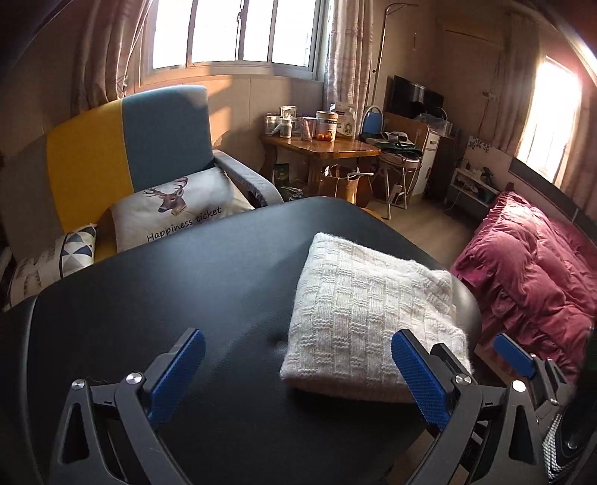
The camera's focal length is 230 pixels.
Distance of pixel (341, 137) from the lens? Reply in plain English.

Its depth is about 127.0 cm.

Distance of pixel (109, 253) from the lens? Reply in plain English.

Its depth is about 62.8 cm.

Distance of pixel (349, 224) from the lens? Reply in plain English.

Its depth is about 53.8 cm.

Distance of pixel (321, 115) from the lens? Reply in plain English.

Its depth is about 107.8 cm.

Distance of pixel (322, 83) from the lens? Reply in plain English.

Its depth is about 121.3 cm.

